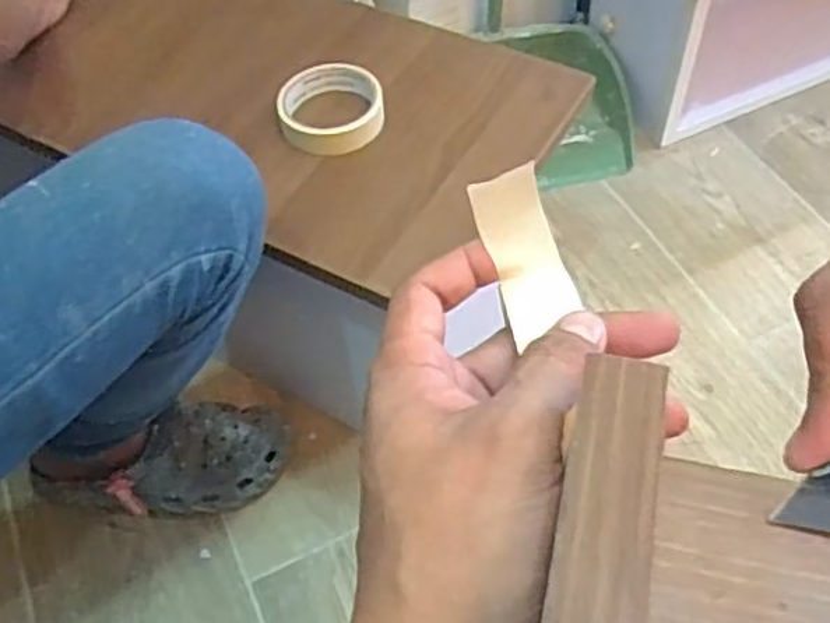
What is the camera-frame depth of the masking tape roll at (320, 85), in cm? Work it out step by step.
Edge pixels: (275, 109), (384, 109)
Physical size across the view ~ 9.5 cm
Size in pixels = 384 - 275 = 109 px
Focal length ~ 840 px
Distance = focal length * physical size / size in pixels = 840 * 9.5 / 109 = 73.2 cm
